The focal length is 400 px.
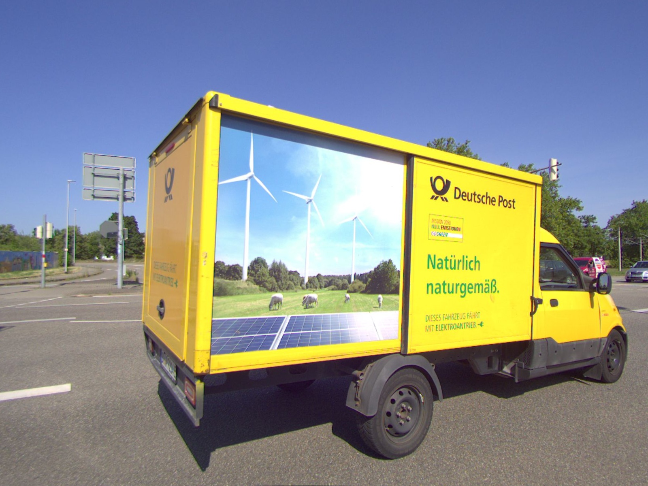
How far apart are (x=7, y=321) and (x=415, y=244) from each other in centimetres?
819

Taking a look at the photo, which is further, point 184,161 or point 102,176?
point 184,161

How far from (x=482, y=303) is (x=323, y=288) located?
5.22 feet

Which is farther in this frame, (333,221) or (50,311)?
(50,311)

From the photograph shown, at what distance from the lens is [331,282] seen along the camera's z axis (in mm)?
2609

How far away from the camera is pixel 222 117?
2211 mm

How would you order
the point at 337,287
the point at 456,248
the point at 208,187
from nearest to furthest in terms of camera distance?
the point at 208,187, the point at 337,287, the point at 456,248

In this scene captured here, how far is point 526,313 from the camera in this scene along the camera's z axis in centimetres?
391

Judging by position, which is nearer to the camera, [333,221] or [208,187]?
[208,187]

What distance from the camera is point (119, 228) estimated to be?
1.94m

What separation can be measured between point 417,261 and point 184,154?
1.80 meters

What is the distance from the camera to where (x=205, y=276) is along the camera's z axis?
214cm

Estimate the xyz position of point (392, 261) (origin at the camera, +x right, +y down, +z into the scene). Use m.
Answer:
(0.48, 0.13, 2.84)

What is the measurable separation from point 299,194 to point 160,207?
2.75ft

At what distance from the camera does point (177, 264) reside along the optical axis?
207 centimetres

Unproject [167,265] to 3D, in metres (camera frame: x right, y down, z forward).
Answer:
(-0.81, 0.11, 2.04)

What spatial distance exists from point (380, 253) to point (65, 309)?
959 cm

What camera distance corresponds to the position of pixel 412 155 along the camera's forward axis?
9.58ft

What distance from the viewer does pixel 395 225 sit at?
2877mm

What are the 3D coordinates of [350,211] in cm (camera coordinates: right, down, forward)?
(18, -20, 266)

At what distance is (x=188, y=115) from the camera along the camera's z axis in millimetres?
2116

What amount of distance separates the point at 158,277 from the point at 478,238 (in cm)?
255

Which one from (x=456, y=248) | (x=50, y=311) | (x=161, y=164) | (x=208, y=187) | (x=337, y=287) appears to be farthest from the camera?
(x=50, y=311)
